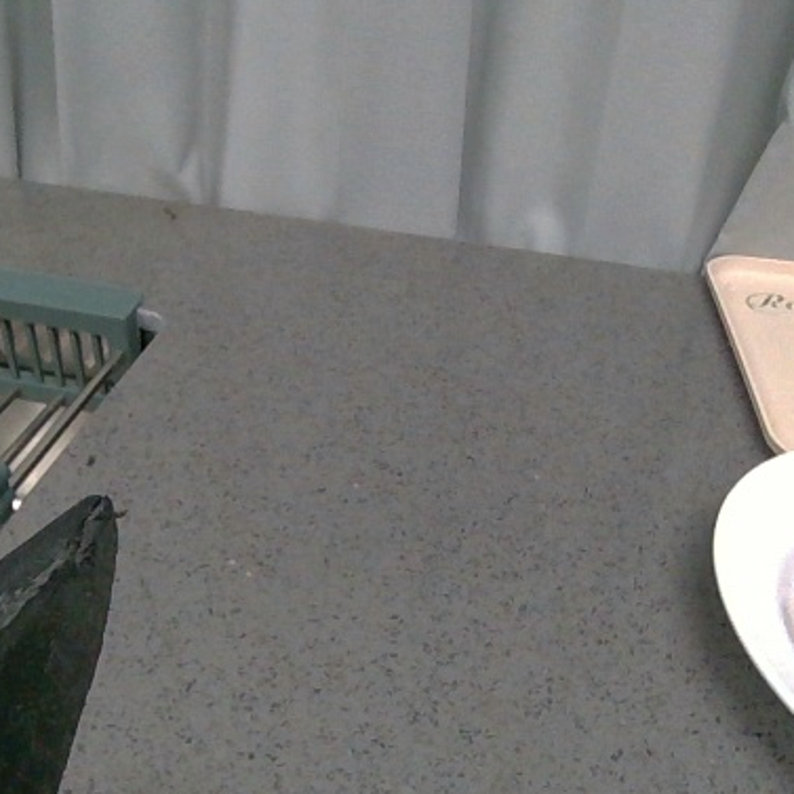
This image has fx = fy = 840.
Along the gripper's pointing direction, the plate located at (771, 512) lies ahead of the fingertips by 24 centimetres.
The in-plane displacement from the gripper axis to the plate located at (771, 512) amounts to 18 centimetres to the right and 19 centimetres down.
